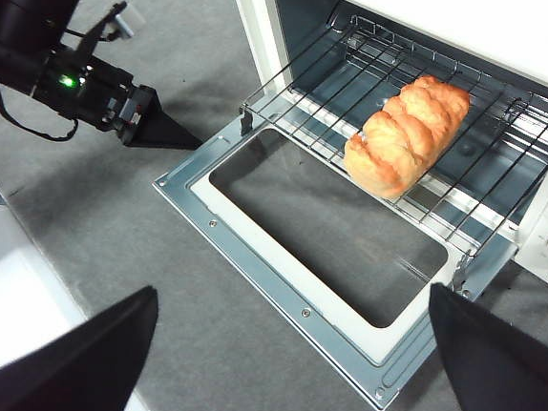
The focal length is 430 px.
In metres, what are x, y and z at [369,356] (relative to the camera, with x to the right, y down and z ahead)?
(0.069, 0.109, 0.311)

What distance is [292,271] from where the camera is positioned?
14.11 inches

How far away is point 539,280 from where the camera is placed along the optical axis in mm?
353

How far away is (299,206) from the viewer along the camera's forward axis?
1.437 ft

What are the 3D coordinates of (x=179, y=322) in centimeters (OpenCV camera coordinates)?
(-8.5, 10.6, 39.7)

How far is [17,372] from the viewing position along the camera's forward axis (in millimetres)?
80

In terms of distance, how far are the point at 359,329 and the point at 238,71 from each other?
0.381 meters

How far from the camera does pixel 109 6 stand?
0.707 metres

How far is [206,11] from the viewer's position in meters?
0.650

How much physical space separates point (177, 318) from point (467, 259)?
25.5 centimetres

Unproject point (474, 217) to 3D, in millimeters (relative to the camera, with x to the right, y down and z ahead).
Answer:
(165, 10, 349)

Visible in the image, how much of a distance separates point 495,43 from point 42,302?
0.441 meters

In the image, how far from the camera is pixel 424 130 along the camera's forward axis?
12.28 inches

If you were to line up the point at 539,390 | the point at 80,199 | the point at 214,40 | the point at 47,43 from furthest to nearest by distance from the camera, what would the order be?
the point at 214,40 → the point at 80,199 → the point at 47,43 → the point at 539,390

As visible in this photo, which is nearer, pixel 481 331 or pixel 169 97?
pixel 481 331

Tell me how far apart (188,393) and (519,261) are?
287 millimetres

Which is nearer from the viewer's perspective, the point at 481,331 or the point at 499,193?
the point at 481,331

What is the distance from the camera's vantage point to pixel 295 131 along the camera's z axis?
447mm

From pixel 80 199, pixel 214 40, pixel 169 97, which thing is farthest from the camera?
pixel 214 40

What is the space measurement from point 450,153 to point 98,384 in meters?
0.397

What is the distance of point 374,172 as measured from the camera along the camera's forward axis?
0.303 metres

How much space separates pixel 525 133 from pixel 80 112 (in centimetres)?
41.7

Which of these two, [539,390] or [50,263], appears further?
[50,263]
